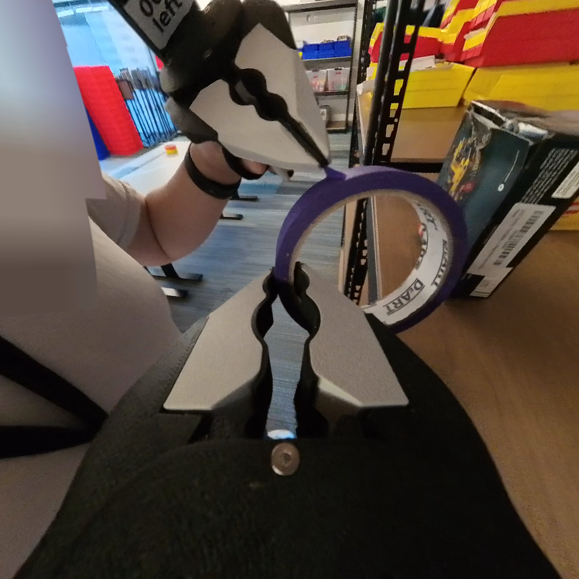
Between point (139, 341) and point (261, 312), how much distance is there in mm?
181

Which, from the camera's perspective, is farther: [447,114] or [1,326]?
[447,114]

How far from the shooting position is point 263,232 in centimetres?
254.3

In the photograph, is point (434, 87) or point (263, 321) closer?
point (263, 321)

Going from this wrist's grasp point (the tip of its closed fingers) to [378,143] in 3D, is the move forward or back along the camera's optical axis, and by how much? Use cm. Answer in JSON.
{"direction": "forward", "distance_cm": 29.1}

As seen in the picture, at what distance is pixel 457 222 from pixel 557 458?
16.9cm

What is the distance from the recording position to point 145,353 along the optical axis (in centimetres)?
22.6

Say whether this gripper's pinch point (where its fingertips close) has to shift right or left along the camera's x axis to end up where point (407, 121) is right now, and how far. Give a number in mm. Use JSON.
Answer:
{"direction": "right", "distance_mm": 369}

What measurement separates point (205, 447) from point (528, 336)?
28.0 cm

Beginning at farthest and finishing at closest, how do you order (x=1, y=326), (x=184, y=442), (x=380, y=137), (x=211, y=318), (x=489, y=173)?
(x=380, y=137)
(x=489, y=173)
(x=1, y=326)
(x=211, y=318)
(x=184, y=442)

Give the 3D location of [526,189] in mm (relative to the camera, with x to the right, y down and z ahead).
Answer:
(163, -69, 167)

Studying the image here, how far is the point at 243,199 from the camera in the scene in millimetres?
3098

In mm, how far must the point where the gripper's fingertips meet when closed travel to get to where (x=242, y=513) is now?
122

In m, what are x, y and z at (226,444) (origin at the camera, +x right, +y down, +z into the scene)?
(-0.014, 0.034, 0.052)

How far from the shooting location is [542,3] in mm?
643

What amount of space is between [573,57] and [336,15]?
213.93 inches

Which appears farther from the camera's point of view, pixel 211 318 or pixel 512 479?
pixel 512 479

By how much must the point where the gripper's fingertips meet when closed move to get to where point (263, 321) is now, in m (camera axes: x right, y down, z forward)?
(-0.010, 0.027, -0.051)

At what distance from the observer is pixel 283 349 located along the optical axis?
5.100 ft

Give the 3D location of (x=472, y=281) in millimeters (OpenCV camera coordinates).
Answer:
(171, -7, 228)

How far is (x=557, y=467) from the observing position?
14.9 cm

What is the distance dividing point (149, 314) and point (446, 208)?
257mm

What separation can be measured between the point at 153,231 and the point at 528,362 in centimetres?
45.6

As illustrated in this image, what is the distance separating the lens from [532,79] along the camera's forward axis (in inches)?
24.98

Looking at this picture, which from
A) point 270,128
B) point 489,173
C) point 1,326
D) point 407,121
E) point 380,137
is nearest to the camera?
point 270,128

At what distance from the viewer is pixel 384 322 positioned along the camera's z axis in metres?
0.163

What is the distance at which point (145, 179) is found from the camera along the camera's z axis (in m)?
1.724
